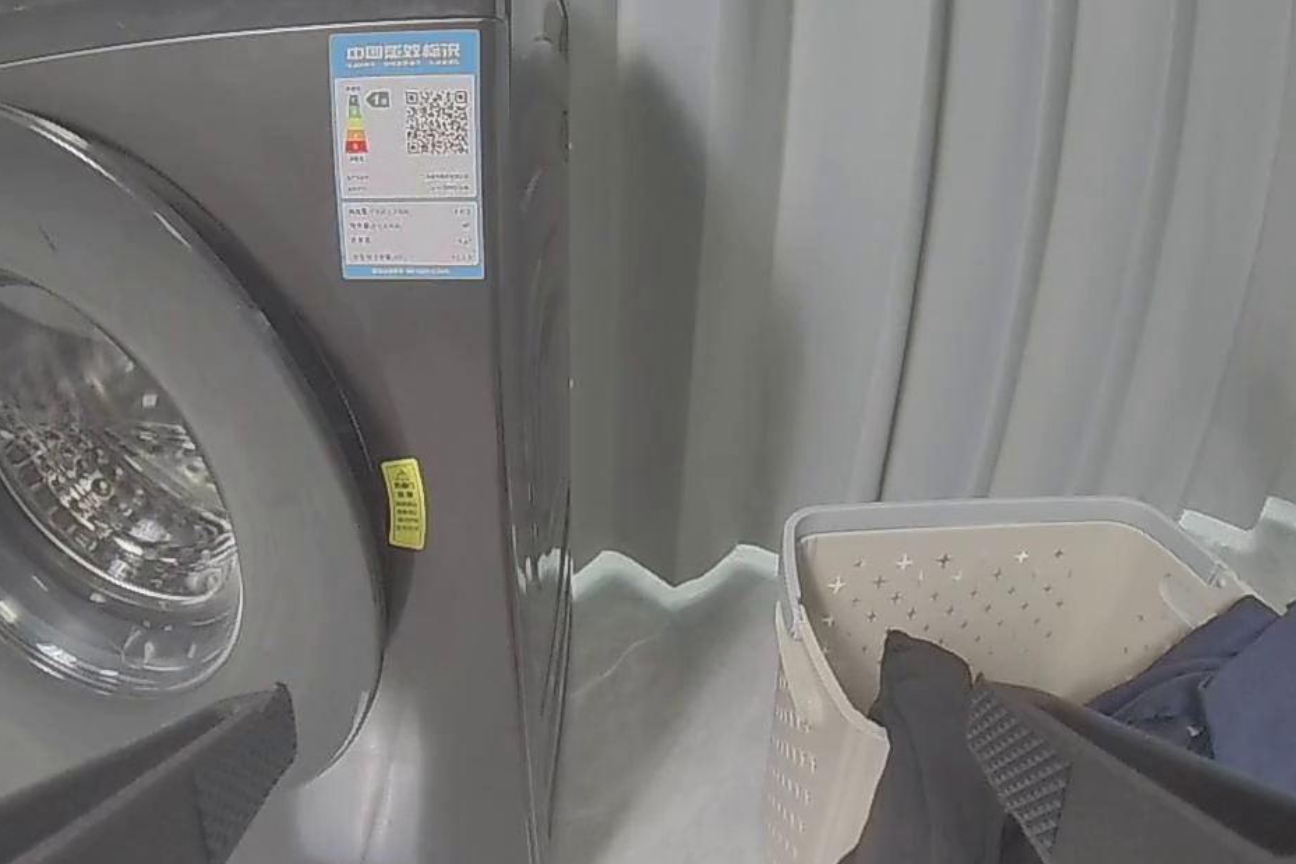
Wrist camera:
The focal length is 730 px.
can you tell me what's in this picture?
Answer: a dark grey front-loading washing machine stands beside a pale basket holding dark clothes, with a pleated grey curtain behind and two dark gripper jaws in the foreground.
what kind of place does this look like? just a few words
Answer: a laundry area
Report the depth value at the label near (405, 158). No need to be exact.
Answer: 305 mm
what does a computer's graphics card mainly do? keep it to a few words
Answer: renders images for the display
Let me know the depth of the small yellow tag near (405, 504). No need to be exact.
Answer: 363 mm
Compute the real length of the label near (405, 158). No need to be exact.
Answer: 109 mm
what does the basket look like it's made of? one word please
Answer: plastic
